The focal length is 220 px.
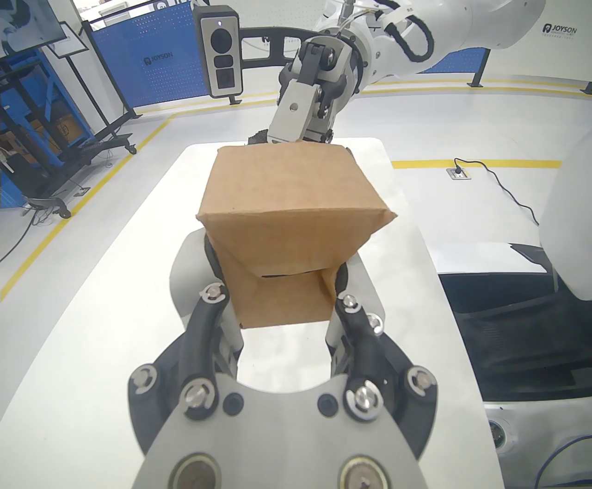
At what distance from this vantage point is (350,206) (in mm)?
86

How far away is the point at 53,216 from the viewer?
5.561 feet

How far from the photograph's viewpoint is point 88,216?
1624 mm

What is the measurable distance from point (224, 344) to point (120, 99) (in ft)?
13.795

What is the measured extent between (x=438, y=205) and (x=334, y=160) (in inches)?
57.30

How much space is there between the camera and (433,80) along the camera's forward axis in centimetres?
248.2

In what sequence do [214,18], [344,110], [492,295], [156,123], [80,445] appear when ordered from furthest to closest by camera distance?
[156,123] > [344,110] > [492,295] > [80,445] > [214,18]

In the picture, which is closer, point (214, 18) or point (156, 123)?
point (214, 18)

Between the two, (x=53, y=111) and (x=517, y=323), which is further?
(x=53, y=111)

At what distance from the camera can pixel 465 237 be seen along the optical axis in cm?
108.7

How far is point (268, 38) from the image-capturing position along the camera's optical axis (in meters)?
0.204

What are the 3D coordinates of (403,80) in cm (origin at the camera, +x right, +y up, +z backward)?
(150.6, 208.6, -261.6)

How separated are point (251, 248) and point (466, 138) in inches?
91.87

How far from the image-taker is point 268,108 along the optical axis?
254.7 cm

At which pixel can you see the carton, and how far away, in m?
[286,209], 0.085 m

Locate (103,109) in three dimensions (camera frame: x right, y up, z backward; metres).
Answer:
(-2.312, 1.800, -2.669)

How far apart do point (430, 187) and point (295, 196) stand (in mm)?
1610

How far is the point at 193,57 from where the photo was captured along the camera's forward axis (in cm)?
251.2
